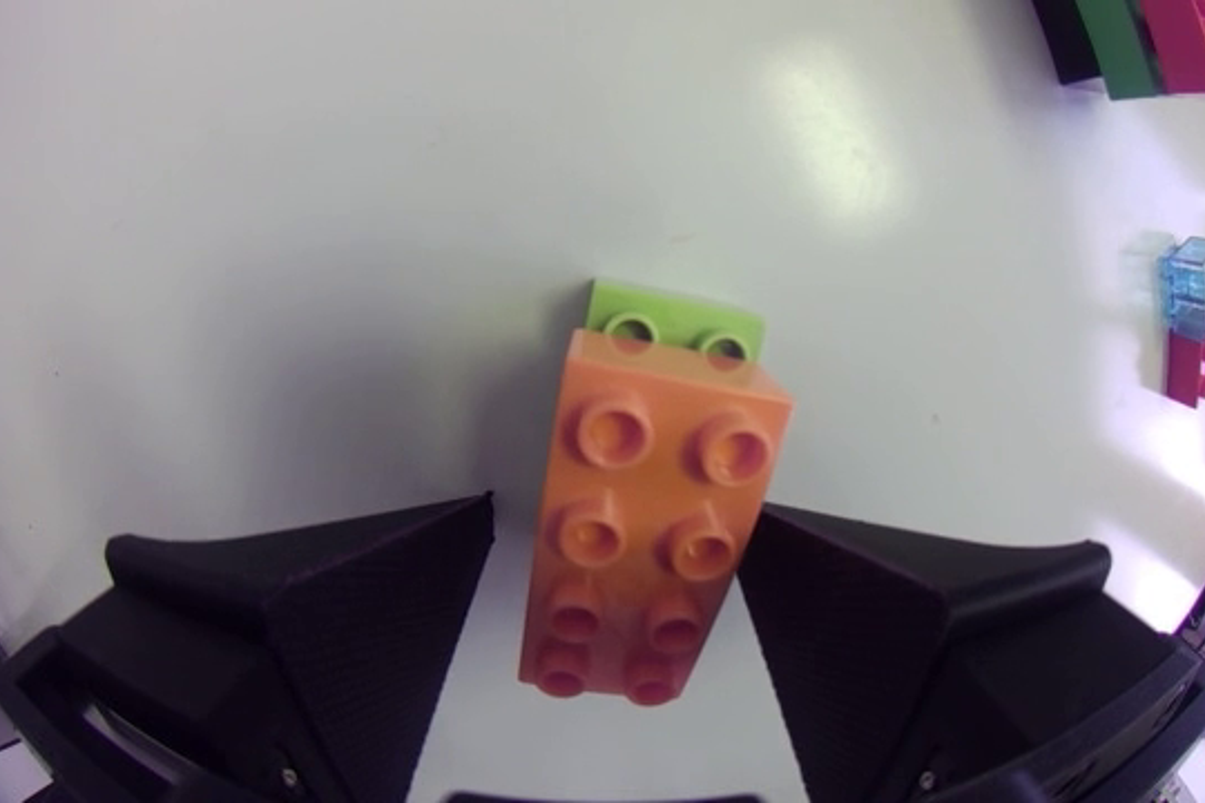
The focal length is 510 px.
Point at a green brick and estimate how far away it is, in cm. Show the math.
Pixel: (677, 317)
Edge pixels: (587, 303), (762, 337)
Span in pixels = √((762 - 587)² + (337 - 303)²) = 178 px
Real span ≈ 3.8 cm
Depth = focal length · real span / span in pixels = 510 · 3.8 / 178 = 10.9 cm
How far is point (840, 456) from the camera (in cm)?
11.4
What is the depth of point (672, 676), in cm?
9.0
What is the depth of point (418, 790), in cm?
15.3
